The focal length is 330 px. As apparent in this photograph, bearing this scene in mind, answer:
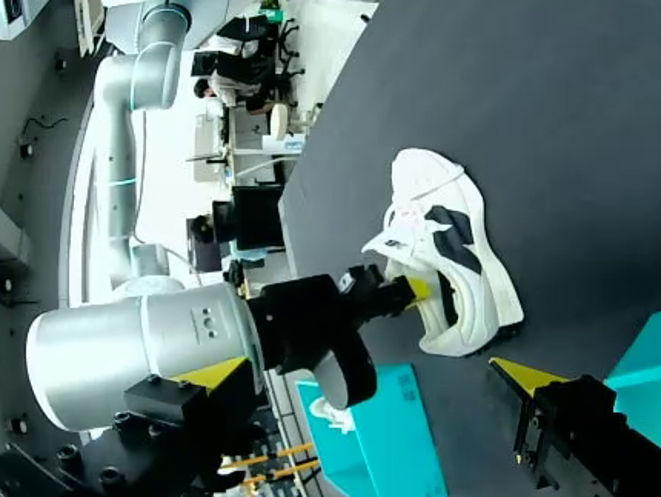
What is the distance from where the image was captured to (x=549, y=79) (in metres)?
0.25

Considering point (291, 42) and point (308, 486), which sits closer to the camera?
point (308, 486)

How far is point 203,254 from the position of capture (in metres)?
3.17

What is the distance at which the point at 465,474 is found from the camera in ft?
1.41

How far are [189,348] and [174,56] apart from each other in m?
0.61

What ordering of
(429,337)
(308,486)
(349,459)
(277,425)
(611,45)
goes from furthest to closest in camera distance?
(308,486) > (277,425) > (349,459) > (429,337) > (611,45)

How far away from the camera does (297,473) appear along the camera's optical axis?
7.802 feet

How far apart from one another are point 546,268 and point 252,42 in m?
4.08

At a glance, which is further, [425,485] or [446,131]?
[425,485]

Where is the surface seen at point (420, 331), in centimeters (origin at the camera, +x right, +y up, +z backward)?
(15.0, -14.2, -52.4)

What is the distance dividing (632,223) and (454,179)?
8.94 inches

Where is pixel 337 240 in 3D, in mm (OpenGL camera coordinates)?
(17, 19, -797)

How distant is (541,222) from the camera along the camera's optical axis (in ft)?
0.97

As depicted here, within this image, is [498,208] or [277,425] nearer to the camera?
[498,208]

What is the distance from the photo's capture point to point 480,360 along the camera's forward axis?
39.7cm

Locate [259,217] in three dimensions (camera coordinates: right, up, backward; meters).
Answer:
(-0.484, 0.204, -2.152)

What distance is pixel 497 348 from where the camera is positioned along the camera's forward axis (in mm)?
367

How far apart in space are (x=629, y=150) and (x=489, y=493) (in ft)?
1.74

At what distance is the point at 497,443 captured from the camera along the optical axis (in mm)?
365

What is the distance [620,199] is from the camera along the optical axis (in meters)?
0.21

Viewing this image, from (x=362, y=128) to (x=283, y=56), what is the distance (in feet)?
12.22

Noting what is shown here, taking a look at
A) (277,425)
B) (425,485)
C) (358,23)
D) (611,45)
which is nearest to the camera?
(611,45)

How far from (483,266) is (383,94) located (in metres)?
0.38
